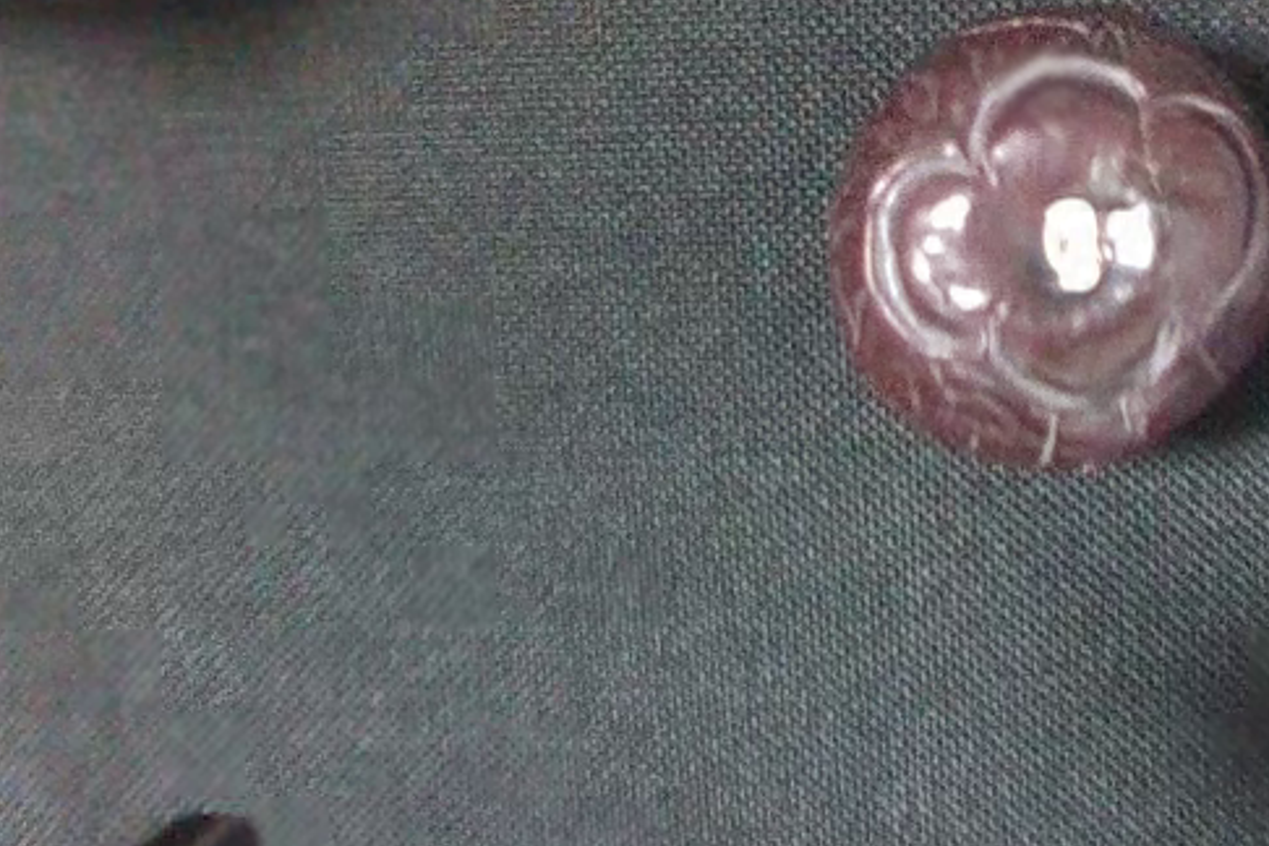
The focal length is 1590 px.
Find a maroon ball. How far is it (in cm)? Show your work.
Location: (1058, 215)
Endpoints: (1060, 16), (1060, 468)
Apparent size = 468 - 16 = 452 px
Real size ≈ 5.6 cm
Depth = focal length × real size / apparent size = 1590 × 5.6 / 452 = 19.7 cm
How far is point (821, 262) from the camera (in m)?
0.246
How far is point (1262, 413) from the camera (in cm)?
24.3
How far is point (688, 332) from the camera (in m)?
0.249
